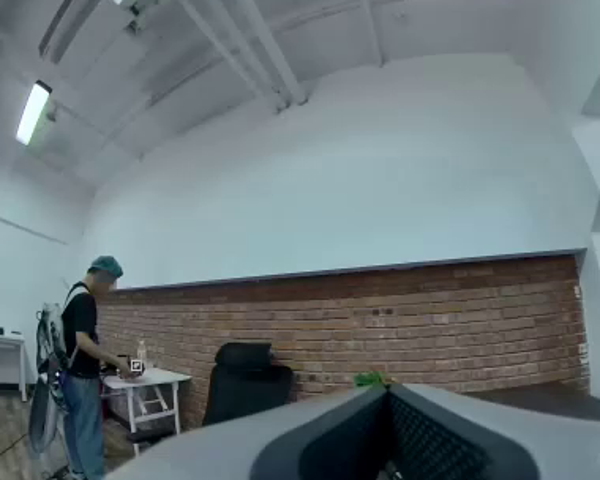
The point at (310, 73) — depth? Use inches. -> 71.7 inches
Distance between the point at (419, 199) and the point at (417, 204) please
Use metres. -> 0.029 metres
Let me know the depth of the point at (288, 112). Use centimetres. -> 180.8 centimetres
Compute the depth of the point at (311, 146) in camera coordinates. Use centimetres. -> 155.6 centimetres
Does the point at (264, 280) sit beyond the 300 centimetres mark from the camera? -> nope
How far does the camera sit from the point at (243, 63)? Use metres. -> 1.503 metres
